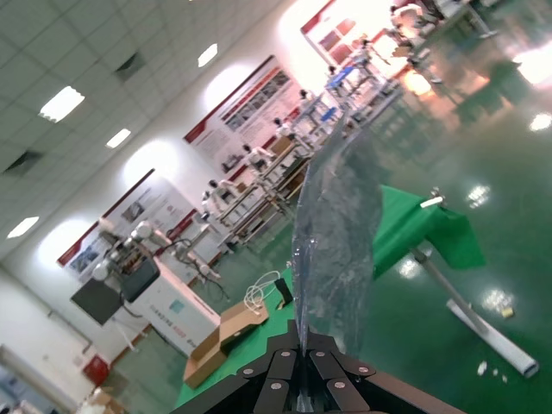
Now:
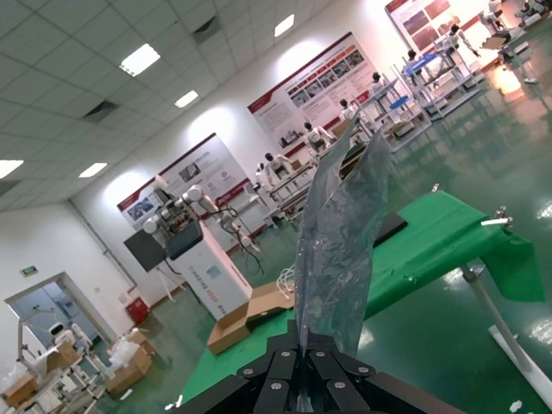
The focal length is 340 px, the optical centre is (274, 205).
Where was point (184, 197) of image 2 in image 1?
[133, 236]
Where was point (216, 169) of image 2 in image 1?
[160, 204]
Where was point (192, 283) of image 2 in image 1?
[156, 322]
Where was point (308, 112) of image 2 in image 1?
[245, 135]
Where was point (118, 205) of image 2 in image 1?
[58, 260]
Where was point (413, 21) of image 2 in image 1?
[328, 40]
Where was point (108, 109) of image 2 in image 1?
[32, 159]
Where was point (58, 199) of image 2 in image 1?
out of view
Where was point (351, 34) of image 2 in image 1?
[273, 56]
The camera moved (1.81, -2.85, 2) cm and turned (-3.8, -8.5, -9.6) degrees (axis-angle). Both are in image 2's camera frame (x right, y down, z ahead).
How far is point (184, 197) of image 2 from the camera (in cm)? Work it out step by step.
Match in image 1: (133, 236)
Lens distortion: small
With the camera's turn undone = (133, 236) rotated by (3.8, 8.5, 9.6) degrees = (188, 194)
Disparity in x = 188 - 184 = 4 px, too small to triangulate
Depth ≈ 256.5 cm
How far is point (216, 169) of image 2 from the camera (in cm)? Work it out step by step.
Match in image 1: (160, 204)
Lens distortion: small
With the camera's turn undone = (160, 204) rotated by (3.8, 8.5, 9.6) degrees = (217, 168)
Disparity in x = 217 - 216 = 1 px, too small to triangulate
Depth ≈ 957.6 cm
